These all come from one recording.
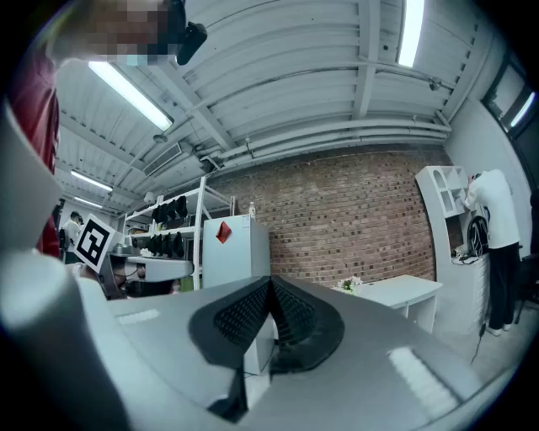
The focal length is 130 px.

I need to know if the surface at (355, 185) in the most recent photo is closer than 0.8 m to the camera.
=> Nope.
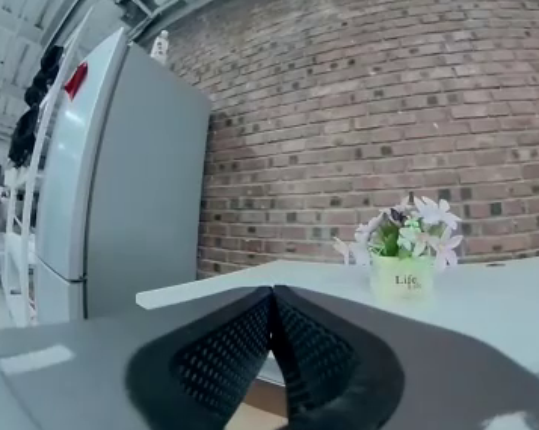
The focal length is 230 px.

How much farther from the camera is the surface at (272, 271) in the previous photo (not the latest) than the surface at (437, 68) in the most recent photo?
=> 0.81 m.
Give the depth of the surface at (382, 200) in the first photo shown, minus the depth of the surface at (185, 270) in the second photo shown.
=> 0.31 m.
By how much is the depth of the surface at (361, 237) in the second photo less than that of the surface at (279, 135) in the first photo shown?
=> 0.93 m.
